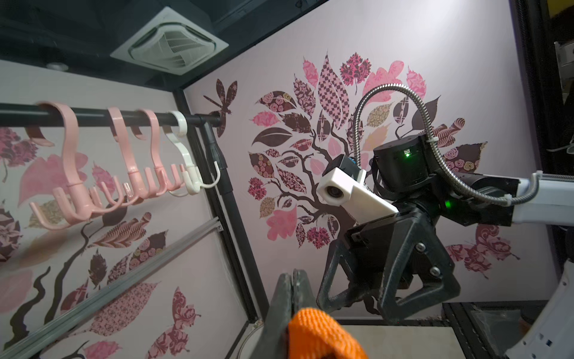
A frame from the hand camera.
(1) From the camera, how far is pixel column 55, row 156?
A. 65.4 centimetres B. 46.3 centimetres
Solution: B
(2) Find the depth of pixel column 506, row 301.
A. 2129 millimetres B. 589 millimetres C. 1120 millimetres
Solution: B
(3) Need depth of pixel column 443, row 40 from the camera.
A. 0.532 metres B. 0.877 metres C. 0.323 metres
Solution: A
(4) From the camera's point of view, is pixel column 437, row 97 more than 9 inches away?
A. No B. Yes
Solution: B
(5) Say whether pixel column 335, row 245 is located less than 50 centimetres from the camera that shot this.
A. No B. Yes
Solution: B
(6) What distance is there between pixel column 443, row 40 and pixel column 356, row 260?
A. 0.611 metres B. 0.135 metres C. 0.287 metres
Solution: A
